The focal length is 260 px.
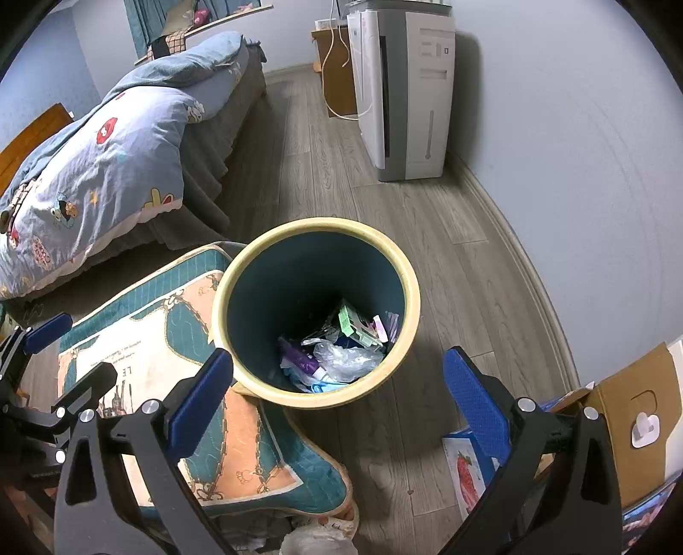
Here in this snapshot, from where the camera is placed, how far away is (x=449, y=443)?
1.213ft

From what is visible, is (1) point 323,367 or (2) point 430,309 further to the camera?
(2) point 430,309

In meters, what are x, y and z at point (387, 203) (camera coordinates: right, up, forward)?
(0.151, 0.233, 0.767)

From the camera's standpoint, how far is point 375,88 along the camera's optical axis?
1.845 ft

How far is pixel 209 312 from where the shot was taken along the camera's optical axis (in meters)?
0.345

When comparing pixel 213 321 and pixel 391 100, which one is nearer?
pixel 213 321

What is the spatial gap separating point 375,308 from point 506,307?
0.349 metres

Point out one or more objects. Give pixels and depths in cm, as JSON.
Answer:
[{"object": "bin", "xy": [410, 273], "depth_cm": 30.9}]

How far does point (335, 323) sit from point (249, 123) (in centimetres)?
141.9

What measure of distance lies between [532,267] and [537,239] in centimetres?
7.1

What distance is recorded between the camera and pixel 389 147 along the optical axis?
71.7 cm

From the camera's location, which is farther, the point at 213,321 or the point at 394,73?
the point at 394,73

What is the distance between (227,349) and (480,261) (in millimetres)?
618

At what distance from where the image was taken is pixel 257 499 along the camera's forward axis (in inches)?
8.22

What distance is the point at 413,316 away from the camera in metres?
0.279

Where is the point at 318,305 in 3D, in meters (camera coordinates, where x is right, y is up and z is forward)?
(-0.038, -0.048, 0.497)

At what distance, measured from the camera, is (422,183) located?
805 mm

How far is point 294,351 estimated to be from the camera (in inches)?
17.71
